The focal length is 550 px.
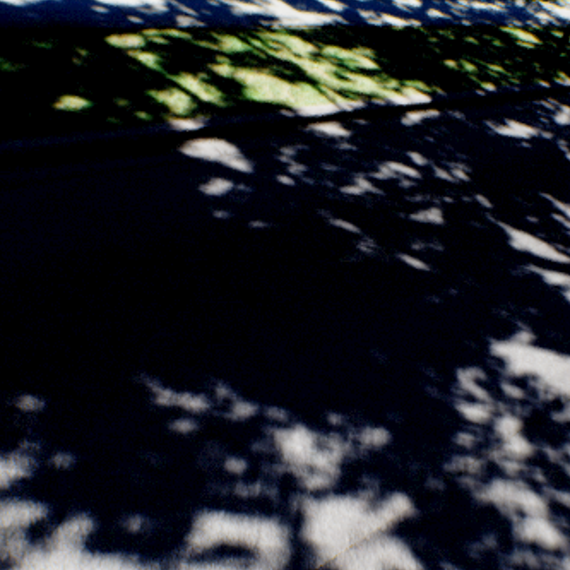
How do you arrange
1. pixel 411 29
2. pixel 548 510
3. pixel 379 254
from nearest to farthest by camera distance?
1. pixel 548 510
2. pixel 379 254
3. pixel 411 29

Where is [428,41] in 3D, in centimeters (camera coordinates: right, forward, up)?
(249, 918, 414)

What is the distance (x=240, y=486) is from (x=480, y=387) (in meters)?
2.25

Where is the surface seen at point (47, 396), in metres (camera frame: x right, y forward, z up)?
(-1.57, 3.91, -0.76)

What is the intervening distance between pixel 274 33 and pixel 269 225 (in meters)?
3.97

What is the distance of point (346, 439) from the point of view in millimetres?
4069

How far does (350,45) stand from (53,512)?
7.43 metres

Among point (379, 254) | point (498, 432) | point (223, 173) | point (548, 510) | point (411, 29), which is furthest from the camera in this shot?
point (411, 29)

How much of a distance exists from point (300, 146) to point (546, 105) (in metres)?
5.08

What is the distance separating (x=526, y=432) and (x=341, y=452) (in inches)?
65.8

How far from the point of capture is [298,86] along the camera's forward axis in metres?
7.20

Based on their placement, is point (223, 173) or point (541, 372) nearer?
point (541, 372)

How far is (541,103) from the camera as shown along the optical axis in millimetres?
8890

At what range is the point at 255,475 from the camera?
378 cm

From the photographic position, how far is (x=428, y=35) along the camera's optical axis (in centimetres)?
937

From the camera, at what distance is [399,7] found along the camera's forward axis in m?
9.92

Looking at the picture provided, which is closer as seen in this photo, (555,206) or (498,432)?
(498,432)

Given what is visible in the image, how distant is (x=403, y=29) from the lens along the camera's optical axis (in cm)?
925

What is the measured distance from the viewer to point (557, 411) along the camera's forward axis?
460cm

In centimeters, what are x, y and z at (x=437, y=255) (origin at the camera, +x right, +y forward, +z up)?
(165, 569, 31)

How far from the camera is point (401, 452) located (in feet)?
13.4

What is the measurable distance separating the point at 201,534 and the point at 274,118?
15.5 feet

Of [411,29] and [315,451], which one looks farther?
[411,29]
